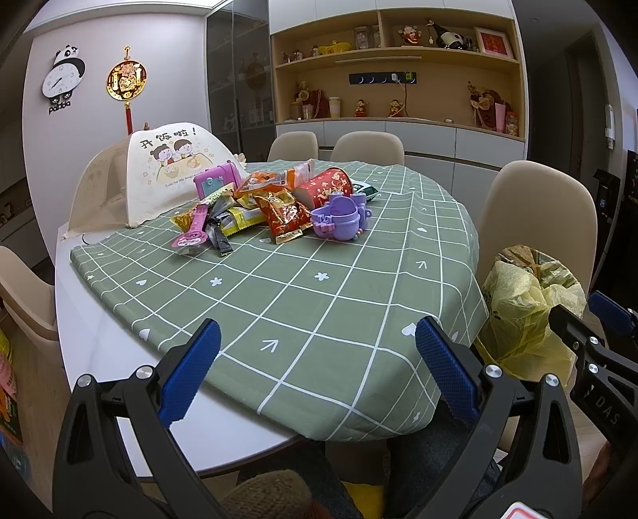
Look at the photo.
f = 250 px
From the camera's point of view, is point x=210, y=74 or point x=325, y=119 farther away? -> point x=210, y=74
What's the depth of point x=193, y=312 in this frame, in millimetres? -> 200
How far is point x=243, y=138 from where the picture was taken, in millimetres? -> 1870
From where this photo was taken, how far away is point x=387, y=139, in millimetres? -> 1065
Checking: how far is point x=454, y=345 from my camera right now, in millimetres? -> 83
